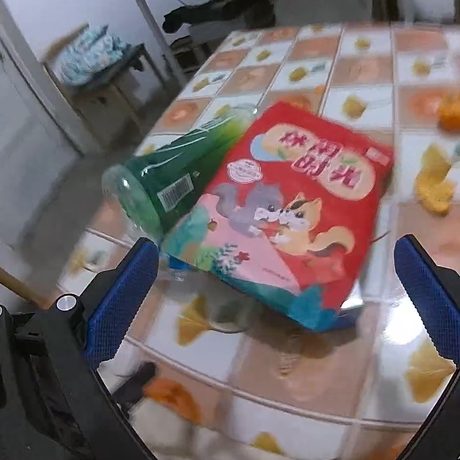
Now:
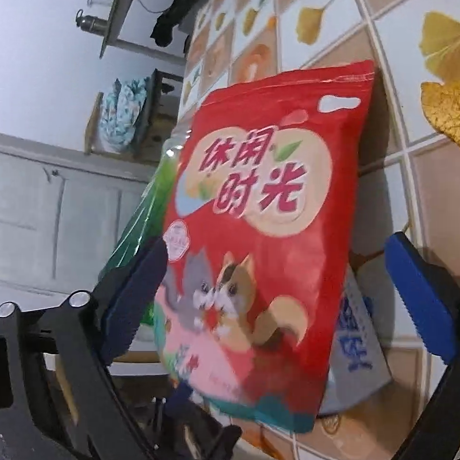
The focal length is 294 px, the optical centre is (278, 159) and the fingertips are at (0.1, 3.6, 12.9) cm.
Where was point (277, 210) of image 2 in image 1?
[341, 185]
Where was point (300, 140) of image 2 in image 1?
[357, 160]
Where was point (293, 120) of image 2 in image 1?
[353, 149]
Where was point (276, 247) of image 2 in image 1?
[337, 202]
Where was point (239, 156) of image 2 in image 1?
[314, 148]
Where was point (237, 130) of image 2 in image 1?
[311, 134]
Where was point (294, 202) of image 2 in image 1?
[353, 186]
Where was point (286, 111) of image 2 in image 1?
[348, 143]
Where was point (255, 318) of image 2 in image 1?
[316, 235]
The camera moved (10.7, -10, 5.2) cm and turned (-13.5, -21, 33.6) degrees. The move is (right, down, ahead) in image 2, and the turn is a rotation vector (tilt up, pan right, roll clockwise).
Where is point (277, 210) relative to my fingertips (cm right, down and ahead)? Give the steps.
Match in image 1: (341, 185)
Lens distortion: small
Without the rotation = (341, 185) rotated by (13.5, 21, -33.6) degrees = (449, 35)
Shift in y = 35 - 210 = -175 px
Pixels from centre = 35 - 159 = -124 px
Depth = (focal length * move down - pixels from centre * move ahead) / shift = (294 * (-10) - (-124) * 5.2) / (-175) = (-2940 - (-644.8)) / (-175) = -2295.2 / (-175) = 13.1 cm
Right of the camera = (x - centre x) * depth / focal length = (277 - 278) * 13.1 / 294 = 0.0 cm
Down from the camera = (y - centre y) * depth / focal length = (210 - 159) * 13.1 / 294 = 2.3 cm
From the fingertips = (right, down, depth) - fingertips = (0.0, 2.3, 13.1) - (0.1, 3.6, 12.9) = (-0.1, -1.3, 0.2) cm
Between the fingers? maybe
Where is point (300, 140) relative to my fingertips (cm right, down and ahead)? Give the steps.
Match in image 1: (357, 160)
Lens distortion: small
Without the rotation = (357, 160) rotated by (13.5, 21, -33.6) degrees = (453, -5)
Shift in x = 453 - 300 = 153 px
Pixels from centre = 453 - 278 = 175 px
Depth = (focal length * move right - pixels from centre * move ahead) / shift = (294 * 10.7 - 175 * 5.2) / 153 = (3145.8 - 910) / 153 = 2235.8 / 153 = 14.6 cm
Right of the camera = (x - centre x) * depth / focal length = (300 - 278) * 14.6 / 294 = 1.1 cm
Down from the camera = (y - centre y) * depth / focal length = (140 - 159) * 14.6 / 294 = -0.9 cm
From the fingertips = (right, down, depth) - fingertips = (1.1, -0.9, 14.6) - (0.1, 3.6, 12.9) = (1.0, -4.5, 1.7) cm
Between the fingers? no
